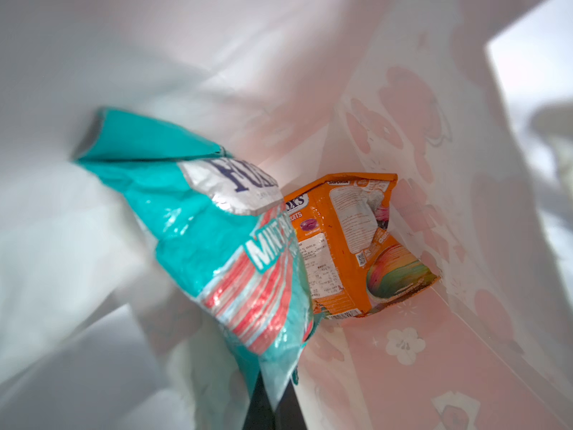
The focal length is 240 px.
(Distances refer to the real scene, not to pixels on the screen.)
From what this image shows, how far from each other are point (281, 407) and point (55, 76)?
94mm

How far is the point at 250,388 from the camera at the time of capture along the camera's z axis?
9.8cm

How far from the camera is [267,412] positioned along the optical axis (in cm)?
6.4

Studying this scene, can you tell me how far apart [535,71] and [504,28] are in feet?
0.04

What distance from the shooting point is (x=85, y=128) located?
60 mm

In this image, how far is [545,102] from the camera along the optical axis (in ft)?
0.19

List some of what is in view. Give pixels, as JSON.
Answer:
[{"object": "orange packet", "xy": [357, 238]}]

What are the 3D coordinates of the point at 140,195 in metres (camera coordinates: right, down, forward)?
(-0.037, -0.004, 0.060)

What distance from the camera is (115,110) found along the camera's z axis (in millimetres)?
62

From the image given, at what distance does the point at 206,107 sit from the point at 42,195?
51 mm

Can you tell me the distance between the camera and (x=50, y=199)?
0.06 meters

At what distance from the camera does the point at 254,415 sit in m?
0.06

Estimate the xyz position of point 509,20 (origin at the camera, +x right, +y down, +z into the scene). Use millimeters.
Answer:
(47, -38, 58)

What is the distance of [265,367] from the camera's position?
0.08 meters
